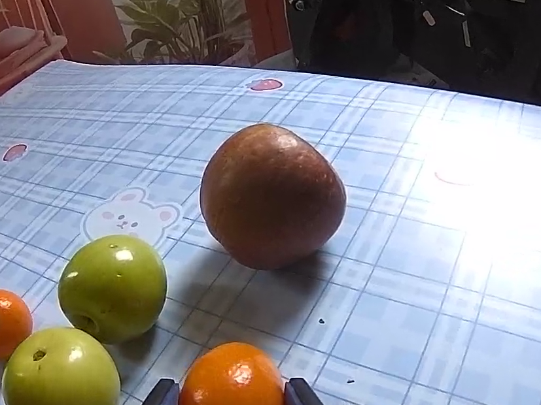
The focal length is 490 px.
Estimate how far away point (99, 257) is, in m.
0.208
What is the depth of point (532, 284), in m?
0.195
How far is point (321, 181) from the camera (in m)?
0.214
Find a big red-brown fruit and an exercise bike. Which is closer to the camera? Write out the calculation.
Big red-brown fruit: at (273, 200), depth ~ 21.5 cm
Exercise bike: at (367, 0), depth ~ 94.6 cm
Comparison: 21.5 < 94.6
Closer to the camera: big red-brown fruit
